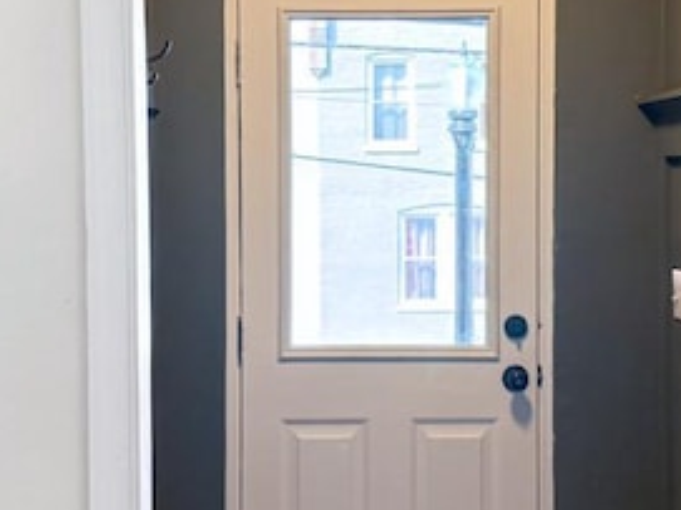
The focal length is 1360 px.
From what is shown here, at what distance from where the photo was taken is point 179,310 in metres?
3.79

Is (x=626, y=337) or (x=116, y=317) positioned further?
(x=626, y=337)

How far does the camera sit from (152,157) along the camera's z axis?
3781mm

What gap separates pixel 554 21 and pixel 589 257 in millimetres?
647

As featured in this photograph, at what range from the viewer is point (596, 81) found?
11.8 ft

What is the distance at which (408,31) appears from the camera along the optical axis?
3.70 m

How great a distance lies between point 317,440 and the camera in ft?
12.5

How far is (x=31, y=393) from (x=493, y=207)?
2.10 meters

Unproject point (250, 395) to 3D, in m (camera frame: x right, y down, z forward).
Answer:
(-0.24, 0.39, 3.80)

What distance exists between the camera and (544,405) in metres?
3.69

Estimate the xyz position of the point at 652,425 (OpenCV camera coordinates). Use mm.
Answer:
(843, 466, 3616)

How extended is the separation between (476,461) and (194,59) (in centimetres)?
134

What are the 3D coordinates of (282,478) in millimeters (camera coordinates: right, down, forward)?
(-155, 617, 3804)

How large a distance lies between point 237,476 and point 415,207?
884mm

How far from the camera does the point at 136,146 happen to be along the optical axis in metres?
1.75

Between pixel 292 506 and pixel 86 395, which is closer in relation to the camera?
pixel 86 395

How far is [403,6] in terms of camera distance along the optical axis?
3678 mm

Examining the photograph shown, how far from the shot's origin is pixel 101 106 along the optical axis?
1726 millimetres

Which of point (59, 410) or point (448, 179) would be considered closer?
point (59, 410)

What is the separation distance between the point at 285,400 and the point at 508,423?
0.62 metres

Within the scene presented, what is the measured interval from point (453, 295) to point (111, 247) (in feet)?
6.82
